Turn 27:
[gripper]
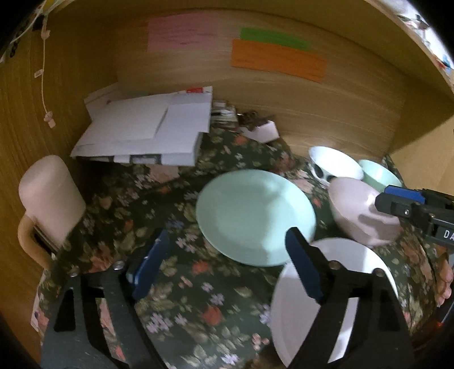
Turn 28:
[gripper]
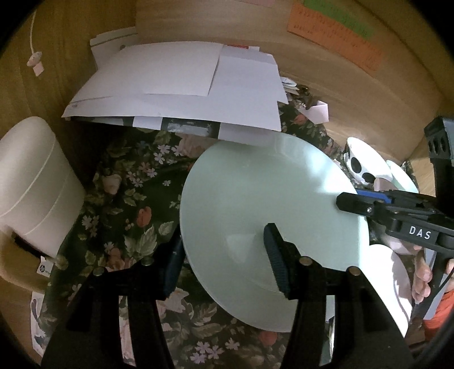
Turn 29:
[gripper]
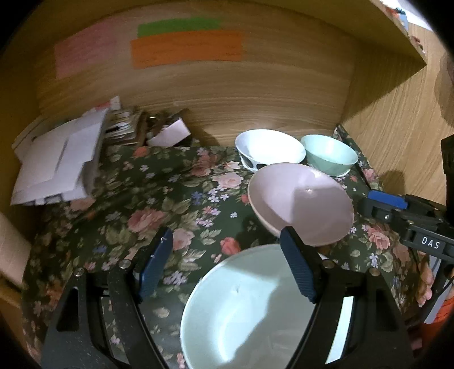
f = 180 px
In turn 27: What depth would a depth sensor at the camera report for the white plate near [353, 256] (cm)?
17.7 cm
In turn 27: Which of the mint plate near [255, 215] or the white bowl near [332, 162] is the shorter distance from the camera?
the mint plate
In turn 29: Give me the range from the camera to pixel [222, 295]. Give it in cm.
15.4 cm
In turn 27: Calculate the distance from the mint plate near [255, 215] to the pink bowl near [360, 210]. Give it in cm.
21.5 cm
